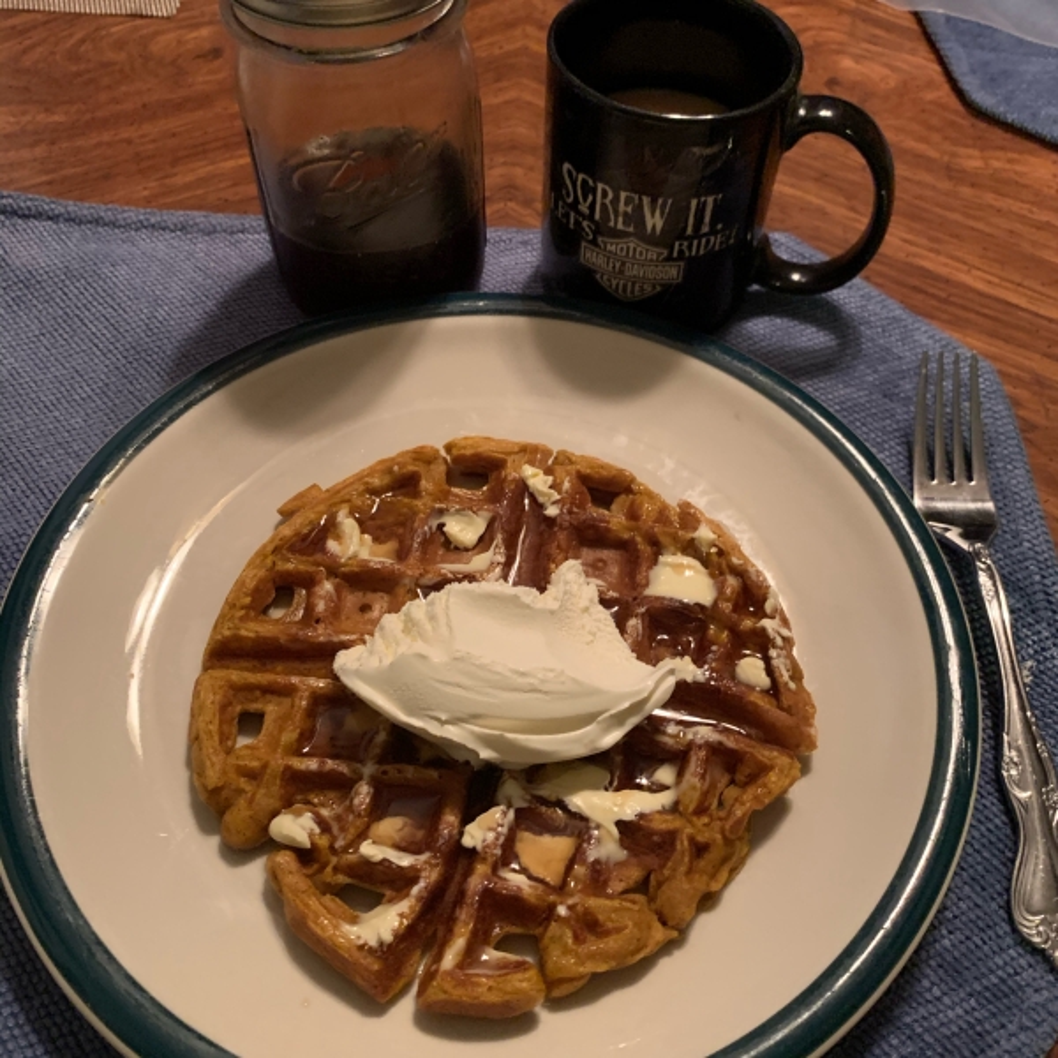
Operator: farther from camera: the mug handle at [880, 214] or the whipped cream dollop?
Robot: mug handle
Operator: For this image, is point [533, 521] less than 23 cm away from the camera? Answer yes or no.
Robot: No.
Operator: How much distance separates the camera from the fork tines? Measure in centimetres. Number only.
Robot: 48.3
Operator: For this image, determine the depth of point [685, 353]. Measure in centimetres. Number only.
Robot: 48.3
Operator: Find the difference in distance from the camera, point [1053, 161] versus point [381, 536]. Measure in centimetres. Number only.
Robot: 13.7
